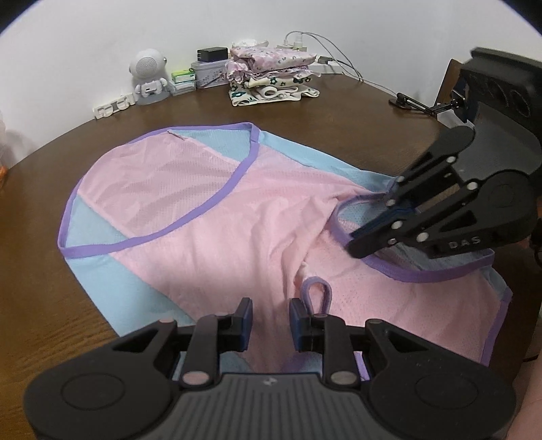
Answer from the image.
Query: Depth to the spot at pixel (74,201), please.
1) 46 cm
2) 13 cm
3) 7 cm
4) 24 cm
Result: 4) 24 cm
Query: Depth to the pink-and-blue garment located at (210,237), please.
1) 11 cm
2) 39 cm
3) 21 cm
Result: 3) 21 cm
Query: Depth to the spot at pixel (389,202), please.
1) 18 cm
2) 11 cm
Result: 1) 18 cm
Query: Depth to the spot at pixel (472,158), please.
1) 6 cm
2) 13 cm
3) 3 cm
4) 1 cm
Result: 2) 13 cm
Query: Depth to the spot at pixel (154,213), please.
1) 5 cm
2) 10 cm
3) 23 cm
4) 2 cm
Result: 3) 23 cm
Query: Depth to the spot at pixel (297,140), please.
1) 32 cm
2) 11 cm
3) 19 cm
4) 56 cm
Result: 1) 32 cm
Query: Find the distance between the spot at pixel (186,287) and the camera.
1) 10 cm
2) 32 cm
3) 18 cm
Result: 3) 18 cm
